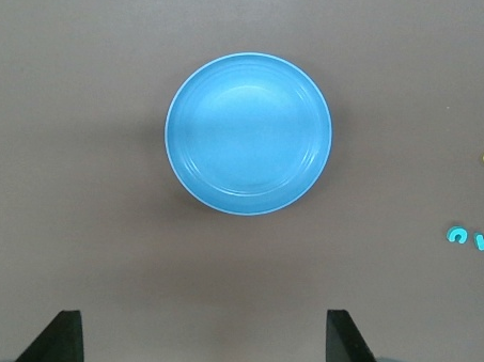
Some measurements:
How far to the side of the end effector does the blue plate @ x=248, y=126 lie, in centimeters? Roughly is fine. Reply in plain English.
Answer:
Lining my fingers up with the blue plate @ x=248, y=126 takes a sideways move of 3 centimeters to the right.
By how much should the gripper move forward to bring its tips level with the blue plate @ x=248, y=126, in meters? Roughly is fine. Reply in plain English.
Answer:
The approach depth from the fingertips to the blue plate @ x=248, y=126 is about 0.35 meters.
